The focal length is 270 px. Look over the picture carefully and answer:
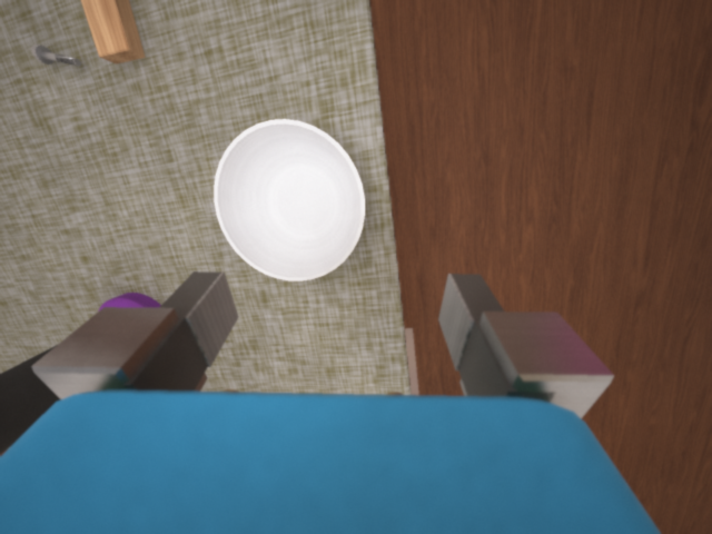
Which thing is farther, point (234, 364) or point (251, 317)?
point (234, 364)

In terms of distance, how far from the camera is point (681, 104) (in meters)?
0.807

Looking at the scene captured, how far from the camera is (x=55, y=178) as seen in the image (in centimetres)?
29.4

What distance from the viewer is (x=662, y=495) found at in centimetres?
123.2

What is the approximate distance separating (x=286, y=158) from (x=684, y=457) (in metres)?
1.967

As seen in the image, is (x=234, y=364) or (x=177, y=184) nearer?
(x=177, y=184)

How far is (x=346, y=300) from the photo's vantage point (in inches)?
11.28

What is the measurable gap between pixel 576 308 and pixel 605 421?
568mm

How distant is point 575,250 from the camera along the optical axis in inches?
38.31

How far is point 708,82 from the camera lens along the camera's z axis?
78.3cm

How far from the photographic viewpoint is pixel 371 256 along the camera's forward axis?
0.268 meters

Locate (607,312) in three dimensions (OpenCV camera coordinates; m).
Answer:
(0.957, 0.171, 1.021)

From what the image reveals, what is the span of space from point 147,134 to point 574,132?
113.2 centimetres

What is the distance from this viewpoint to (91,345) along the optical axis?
0.220ft

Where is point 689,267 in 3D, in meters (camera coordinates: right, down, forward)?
(1.159, 0.002, 0.935)

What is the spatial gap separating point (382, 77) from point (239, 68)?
832 millimetres

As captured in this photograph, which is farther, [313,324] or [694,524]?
[694,524]

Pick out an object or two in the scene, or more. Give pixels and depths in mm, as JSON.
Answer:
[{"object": "bolt", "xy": [50, 57], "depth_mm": 245}, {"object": "bowl", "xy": [289, 199], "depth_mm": 258}, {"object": "block", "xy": [114, 30], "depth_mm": 224}]
